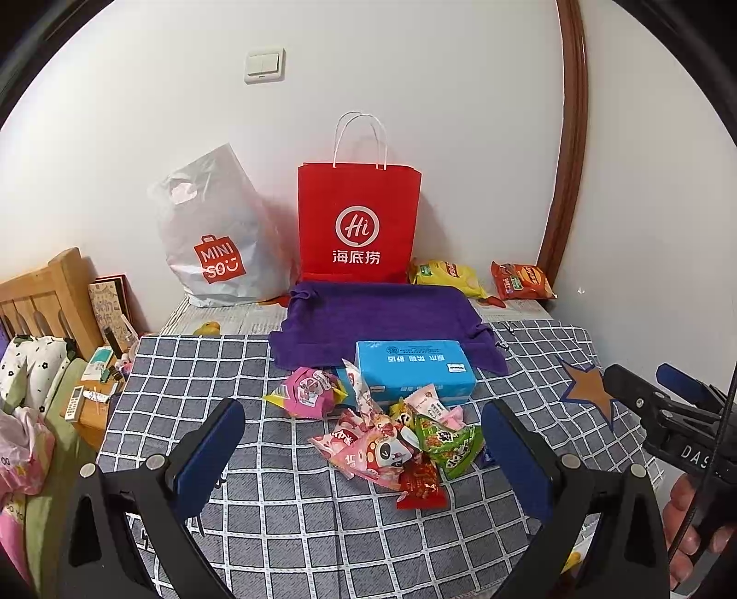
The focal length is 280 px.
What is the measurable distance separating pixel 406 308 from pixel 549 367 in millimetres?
311

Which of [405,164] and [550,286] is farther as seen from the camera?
[550,286]

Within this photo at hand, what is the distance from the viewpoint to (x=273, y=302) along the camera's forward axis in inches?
22.23

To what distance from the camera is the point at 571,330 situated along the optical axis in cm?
55.6

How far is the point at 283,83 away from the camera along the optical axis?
1.399 ft

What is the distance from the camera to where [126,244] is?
0.562 meters

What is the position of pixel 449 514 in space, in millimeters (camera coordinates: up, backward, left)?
(-211, -246, -93)

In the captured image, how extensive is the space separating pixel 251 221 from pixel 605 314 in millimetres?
833

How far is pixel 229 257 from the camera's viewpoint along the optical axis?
0.484m

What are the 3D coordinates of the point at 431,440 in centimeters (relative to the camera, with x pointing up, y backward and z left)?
(-12.0, -26.0, -6.8)

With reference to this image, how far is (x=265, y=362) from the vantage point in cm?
41.8

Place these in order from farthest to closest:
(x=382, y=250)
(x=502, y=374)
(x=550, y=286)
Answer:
1. (x=550, y=286)
2. (x=382, y=250)
3. (x=502, y=374)

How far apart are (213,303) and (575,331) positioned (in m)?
0.832

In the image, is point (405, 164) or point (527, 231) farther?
point (527, 231)

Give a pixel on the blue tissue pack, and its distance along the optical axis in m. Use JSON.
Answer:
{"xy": [414, 368], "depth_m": 0.355}

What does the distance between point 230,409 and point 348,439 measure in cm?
23.6

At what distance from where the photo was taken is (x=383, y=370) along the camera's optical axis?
1.142 ft

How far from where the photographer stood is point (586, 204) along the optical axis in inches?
21.37
